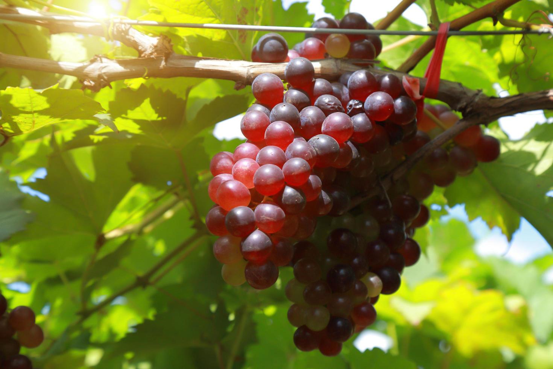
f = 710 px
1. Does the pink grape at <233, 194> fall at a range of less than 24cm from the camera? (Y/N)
N.
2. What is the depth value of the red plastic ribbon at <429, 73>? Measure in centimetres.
44.1
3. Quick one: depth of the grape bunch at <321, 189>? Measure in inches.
15.3
